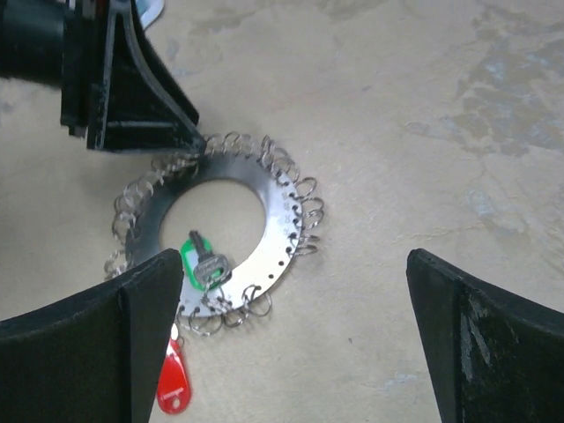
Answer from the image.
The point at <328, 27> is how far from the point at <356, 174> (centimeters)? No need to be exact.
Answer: It comes to 18 centimeters.
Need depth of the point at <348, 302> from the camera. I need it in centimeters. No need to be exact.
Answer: The depth is 25 centimeters.
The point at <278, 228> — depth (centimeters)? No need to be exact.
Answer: Somewhere near 28 centimeters.
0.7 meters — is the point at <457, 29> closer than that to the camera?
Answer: yes
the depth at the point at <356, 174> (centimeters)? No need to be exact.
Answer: Close to 29 centimeters.
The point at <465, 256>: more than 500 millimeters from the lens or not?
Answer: no
